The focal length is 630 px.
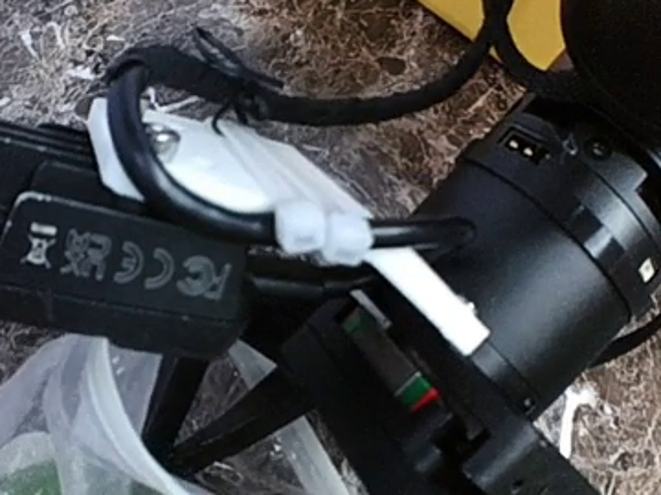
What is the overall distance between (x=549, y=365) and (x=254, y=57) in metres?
0.26

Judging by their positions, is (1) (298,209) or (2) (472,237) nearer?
(1) (298,209)

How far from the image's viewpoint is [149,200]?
0.253ft

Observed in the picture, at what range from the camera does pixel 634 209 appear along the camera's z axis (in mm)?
117

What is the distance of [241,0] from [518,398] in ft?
0.98

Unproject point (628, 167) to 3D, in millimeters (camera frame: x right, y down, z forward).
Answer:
(61, -16, 118)

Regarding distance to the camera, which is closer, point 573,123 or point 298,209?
point 298,209

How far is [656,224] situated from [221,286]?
0.09 metres

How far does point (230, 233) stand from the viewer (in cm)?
8.4

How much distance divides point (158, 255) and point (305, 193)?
0.077ft

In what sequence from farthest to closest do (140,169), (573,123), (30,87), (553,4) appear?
(553,4)
(30,87)
(573,123)
(140,169)

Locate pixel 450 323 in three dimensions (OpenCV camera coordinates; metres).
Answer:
(0.020, 0.013, 0.104)

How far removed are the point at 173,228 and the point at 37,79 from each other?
249mm

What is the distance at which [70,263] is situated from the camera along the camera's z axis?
0.261ft

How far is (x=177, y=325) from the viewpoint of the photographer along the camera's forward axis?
3.56 inches

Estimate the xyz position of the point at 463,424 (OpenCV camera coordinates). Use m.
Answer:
(0.022, 0.029, 0.099)

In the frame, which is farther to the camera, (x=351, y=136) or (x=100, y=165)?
(x=351, y=136)

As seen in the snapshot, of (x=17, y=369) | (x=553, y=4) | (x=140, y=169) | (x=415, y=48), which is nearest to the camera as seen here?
(x=140, y=169)

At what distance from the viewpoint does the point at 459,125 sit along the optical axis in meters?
0.33

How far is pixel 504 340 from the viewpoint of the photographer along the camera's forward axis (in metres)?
0.12

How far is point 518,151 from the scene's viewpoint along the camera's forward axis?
13.0 cm

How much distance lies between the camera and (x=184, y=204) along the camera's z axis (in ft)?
0.26

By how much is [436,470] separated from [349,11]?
1.049 ft
